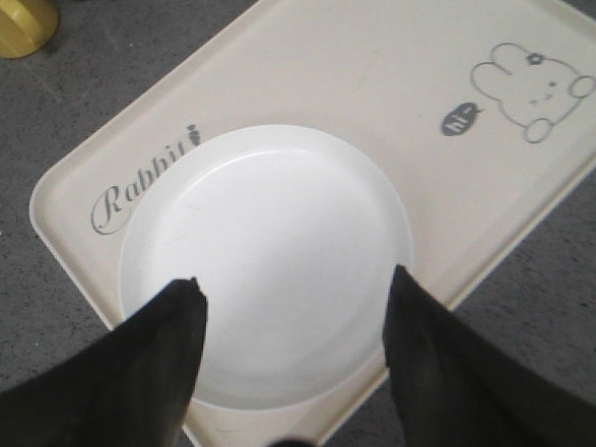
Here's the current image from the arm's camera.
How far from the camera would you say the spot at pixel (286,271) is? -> Approximately 319 millimeters
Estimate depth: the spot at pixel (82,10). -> Approximately 429 millimeters
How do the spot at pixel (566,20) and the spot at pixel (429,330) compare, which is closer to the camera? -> The spot at pixel (429,330)
